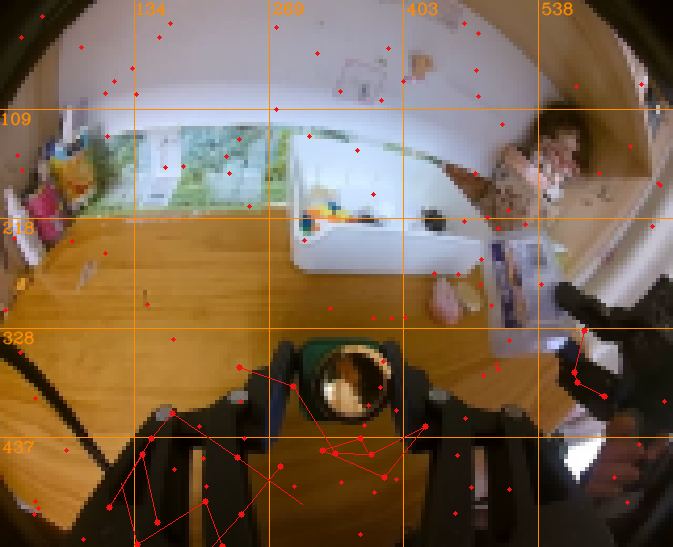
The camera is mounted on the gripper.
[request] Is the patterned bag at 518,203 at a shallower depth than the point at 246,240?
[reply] Nope.
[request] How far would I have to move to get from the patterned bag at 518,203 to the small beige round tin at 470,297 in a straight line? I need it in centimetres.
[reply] 30.6 cm.
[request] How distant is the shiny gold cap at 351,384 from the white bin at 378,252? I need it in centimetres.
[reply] 22.5 cm.
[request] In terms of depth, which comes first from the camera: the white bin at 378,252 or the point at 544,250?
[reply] The point at 544,250.
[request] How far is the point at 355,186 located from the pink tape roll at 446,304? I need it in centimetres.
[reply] 28.3 cm.
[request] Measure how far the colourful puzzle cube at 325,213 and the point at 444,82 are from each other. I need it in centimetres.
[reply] 34.3 cm.
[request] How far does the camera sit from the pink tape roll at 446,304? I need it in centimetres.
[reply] 32.0 cm.
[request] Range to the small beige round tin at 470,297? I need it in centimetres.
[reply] 34.7 cm.
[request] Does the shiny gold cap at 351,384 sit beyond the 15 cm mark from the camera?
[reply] Nope.
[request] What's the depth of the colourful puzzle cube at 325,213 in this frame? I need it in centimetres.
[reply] 30.3 cm.
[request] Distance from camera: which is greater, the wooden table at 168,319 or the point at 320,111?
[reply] The point at 320,111.
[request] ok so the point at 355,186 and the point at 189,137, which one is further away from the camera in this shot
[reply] The point at 355,186.
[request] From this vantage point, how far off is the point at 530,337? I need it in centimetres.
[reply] 12.4 cm.
